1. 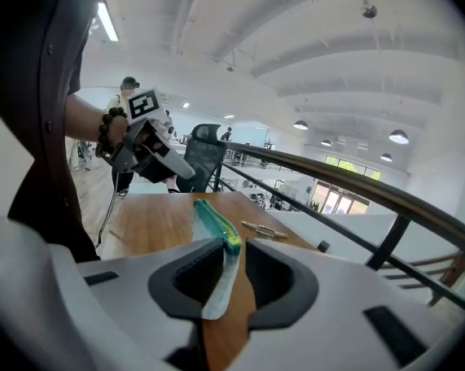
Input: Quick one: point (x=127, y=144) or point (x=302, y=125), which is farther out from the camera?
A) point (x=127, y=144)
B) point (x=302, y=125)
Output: B)
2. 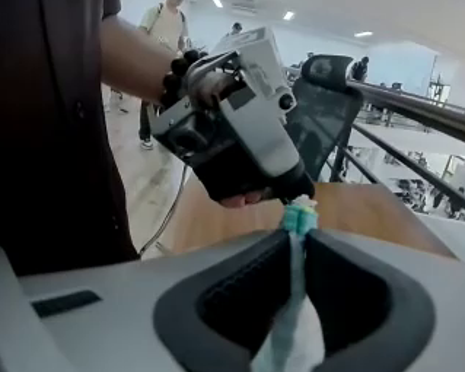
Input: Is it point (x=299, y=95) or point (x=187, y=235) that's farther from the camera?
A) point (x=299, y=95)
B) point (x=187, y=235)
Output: A)
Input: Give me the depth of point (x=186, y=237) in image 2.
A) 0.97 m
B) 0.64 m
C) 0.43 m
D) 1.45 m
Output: C)
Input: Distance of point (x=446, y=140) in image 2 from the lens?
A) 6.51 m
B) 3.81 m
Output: B)
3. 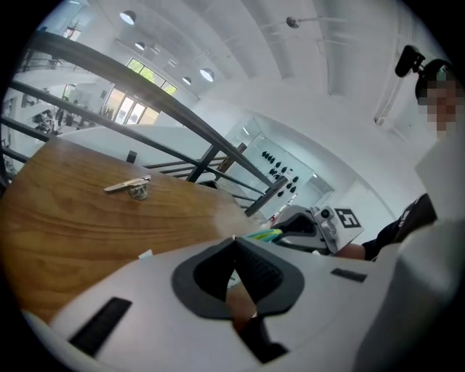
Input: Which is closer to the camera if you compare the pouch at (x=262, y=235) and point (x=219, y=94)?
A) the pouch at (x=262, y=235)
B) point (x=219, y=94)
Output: A)
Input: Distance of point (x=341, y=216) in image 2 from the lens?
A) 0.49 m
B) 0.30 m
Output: A)
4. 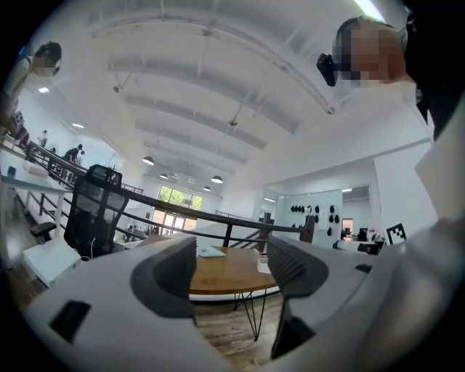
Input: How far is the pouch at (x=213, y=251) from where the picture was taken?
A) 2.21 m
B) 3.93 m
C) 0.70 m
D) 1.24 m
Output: C)
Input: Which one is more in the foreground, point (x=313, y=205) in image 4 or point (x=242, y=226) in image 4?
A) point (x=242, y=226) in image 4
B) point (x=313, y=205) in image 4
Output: A)
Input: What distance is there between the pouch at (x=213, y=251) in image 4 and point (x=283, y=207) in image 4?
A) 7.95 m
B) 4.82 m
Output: B)
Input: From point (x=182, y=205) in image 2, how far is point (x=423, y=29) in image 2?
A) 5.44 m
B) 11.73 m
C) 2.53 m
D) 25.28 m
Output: A)
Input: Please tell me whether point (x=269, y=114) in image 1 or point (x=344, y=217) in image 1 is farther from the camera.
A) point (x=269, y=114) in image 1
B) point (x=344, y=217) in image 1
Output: A)
